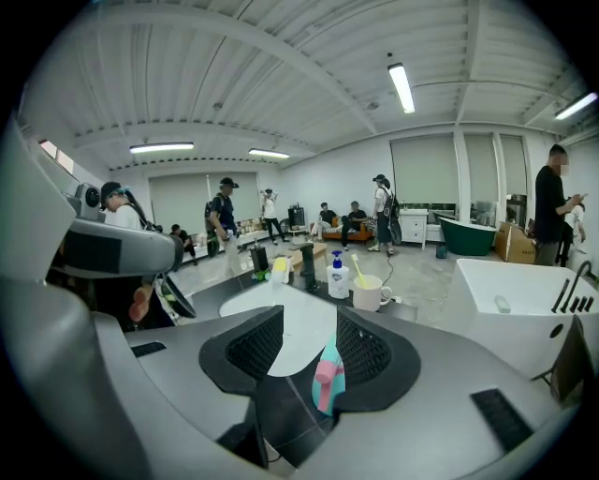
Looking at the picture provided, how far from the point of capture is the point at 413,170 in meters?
2.678

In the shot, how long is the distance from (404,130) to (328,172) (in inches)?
92.33

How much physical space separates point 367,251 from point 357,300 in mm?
2649

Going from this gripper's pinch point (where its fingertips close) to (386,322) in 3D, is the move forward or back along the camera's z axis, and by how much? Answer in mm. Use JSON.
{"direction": "back", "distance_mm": 46}

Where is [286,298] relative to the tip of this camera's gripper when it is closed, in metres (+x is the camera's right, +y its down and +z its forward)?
(-0.065, 0.176, 0.401)

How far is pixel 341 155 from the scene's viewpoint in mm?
3645

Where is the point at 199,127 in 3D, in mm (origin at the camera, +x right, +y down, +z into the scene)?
(-1895, -1985, 1770)

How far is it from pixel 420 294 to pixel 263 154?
3.928 metres

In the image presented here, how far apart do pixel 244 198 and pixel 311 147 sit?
104.98 inches

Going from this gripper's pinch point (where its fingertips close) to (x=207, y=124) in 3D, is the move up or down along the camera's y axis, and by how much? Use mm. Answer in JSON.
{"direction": "up", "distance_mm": 2135}

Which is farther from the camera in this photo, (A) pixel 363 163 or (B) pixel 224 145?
(A) pixel 363 163

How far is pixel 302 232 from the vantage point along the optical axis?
4.113 meters

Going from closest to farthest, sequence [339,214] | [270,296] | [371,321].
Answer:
[371,321], [270,296], [339,214]

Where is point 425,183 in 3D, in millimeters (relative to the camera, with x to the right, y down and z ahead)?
(2776, -1276, 2579)

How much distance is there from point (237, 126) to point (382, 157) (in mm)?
3394

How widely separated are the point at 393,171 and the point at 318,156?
2.265 metres

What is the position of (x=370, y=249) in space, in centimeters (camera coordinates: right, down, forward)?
(133.3, 24.3, 277.7)

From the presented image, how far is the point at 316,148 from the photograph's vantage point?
387.1cm

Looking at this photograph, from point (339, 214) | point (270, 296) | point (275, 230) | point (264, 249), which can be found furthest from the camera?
point (275, 230)

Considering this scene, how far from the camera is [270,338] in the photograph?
84 mm

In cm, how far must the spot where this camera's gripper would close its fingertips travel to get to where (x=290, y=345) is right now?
29.4

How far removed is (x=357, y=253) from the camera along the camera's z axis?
9.008 ft

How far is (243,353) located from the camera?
0.061 metres

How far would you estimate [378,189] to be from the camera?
7.539ft

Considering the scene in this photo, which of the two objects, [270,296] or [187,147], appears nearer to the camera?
[270,296]

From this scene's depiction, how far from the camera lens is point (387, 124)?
249.5 cm

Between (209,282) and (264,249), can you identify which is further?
(209,282)
